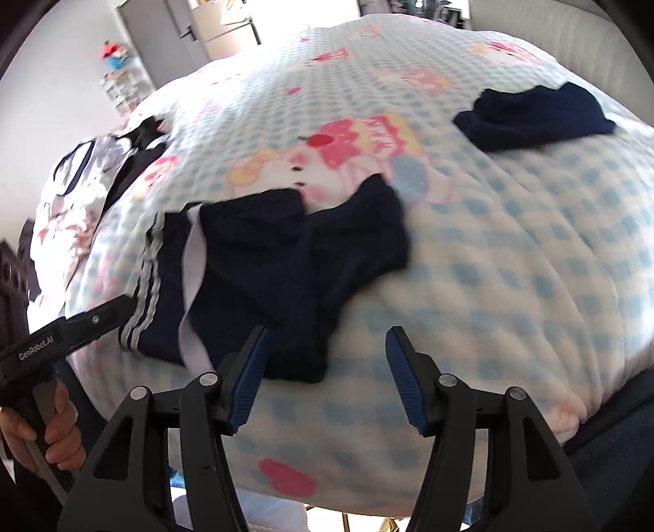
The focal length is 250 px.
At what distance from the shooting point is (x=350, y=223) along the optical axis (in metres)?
0.164

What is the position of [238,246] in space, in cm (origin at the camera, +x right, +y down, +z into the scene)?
(-6.3, -1.5, 17.3)

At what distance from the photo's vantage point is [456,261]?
13.7cm

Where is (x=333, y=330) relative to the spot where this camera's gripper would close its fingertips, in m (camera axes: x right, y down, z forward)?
(0.003, 0.000, 0.013)

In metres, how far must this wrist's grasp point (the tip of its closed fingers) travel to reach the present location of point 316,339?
0.009

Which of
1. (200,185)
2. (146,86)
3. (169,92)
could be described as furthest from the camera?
(146,86)

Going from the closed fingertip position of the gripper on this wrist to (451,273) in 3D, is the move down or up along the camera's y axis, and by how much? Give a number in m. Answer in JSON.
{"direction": "up", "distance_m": 0.033}

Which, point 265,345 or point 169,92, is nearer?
point 265,345

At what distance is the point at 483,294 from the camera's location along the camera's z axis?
0.123 metres

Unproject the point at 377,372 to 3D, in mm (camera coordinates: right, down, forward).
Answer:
(28, 57, 125)

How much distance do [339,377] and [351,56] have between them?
76.1 centimetres

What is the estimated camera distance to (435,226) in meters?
0.155

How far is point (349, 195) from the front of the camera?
0.199m

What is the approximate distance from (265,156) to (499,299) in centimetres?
27.7

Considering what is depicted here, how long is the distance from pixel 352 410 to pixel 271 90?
591 millimetres

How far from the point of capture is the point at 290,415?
12.4 cm

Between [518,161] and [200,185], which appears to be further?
[200,185]

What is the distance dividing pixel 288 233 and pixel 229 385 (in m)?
0.116

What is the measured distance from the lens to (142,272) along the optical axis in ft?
0.595

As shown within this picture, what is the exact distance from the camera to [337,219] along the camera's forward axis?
168mm

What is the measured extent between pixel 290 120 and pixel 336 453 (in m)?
0.385

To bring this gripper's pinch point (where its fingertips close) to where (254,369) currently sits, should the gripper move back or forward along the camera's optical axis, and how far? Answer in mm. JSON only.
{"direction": "back", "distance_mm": 39}

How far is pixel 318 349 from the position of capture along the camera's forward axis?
13.3 cm

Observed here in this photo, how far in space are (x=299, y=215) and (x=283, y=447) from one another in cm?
15.6

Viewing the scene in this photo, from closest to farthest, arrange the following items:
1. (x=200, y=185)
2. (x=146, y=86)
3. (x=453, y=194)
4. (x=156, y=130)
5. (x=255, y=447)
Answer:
(x=255, y=447) → (x=453, y=194) → (x=200, y=185) → (x=156, y=130) → (x=146, y=86)

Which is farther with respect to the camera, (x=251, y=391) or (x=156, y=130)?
(x=156, y=130)

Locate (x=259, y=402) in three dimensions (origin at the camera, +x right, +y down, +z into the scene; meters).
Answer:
(-0.040, 0.080, 0.131)
